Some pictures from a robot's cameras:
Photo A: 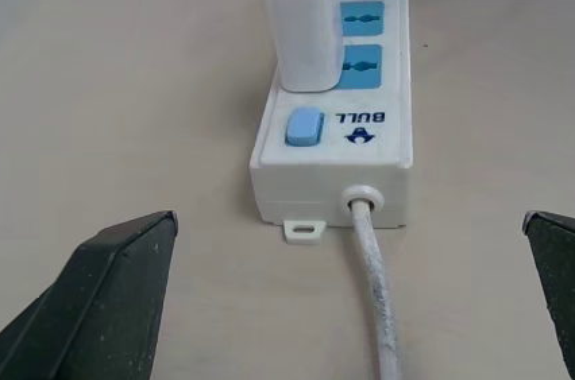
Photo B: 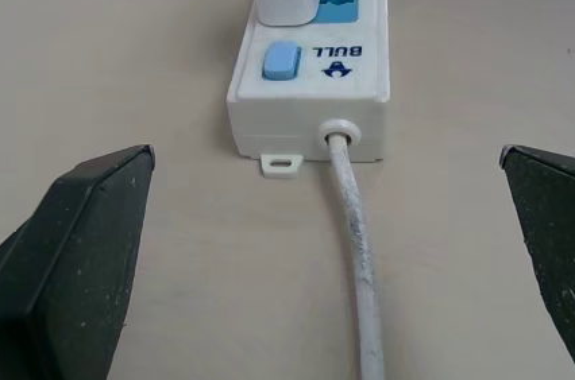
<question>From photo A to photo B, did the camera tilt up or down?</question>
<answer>Down</answer>
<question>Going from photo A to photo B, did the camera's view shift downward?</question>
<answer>Yes</answer>
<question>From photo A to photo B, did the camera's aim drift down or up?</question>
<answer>Down</answer>
